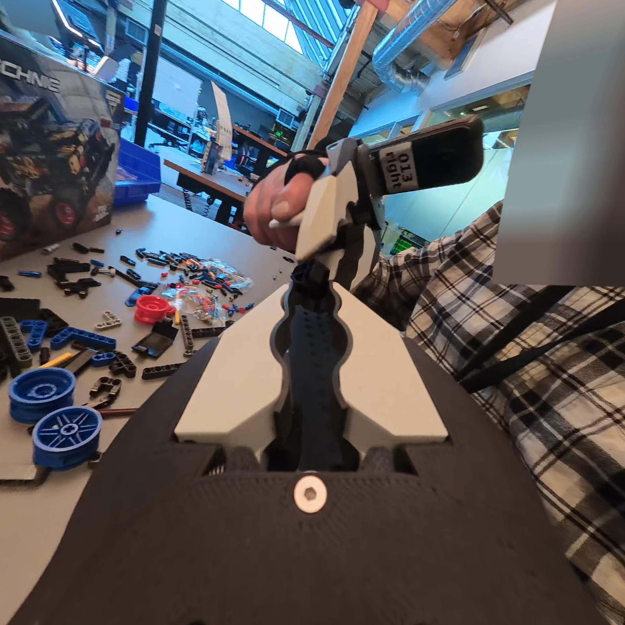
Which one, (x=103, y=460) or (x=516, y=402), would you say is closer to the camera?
(x=103, y=460)

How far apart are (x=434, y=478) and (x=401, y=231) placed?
456.0 cm

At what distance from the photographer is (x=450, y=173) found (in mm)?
211

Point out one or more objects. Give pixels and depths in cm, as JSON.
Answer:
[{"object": "desk", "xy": [189, 230], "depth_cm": 57.4}]

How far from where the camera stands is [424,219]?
3.026 metres

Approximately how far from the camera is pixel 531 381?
8.41 inches

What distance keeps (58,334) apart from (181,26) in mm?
7578

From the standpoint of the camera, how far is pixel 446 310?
322 mm

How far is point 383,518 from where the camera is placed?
0.151 feet

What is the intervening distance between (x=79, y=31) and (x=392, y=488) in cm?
341.9

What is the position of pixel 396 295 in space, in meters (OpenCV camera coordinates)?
(0.140, -0.028, 0.436)

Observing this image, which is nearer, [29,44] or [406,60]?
[29,44]

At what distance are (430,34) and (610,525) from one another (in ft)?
16.079

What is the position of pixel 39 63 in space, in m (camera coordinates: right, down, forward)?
(-0.245, -0.224, 0.235)

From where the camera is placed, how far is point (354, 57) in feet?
10.710

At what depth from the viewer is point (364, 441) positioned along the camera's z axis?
69 millimetres

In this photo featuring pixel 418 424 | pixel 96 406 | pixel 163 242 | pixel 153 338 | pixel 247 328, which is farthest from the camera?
pixel 163 242

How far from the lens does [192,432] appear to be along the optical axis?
64mm
